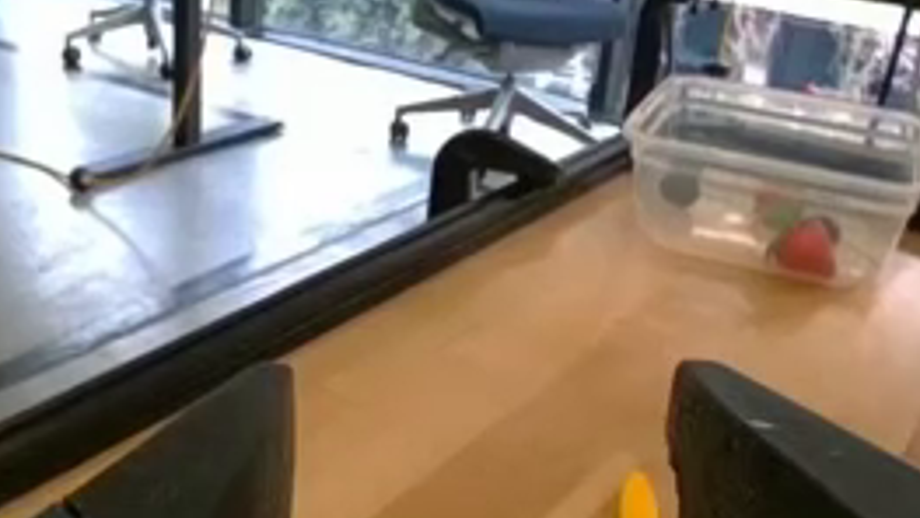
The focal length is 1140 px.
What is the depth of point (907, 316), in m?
0.599
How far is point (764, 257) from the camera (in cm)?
63.0
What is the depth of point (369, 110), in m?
3.798
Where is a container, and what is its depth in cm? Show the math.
Pixel: (781, 180)
Edges: (636, 156), (915, 207)
Span in the image = √((915 - 636)² + (207 - 156)²) = 284 px
Real span ≈ 14.6 cm
Distance from the camera = focal length · real span / span in the image = 1140 · 14.6 / 284 = 58.6 cm
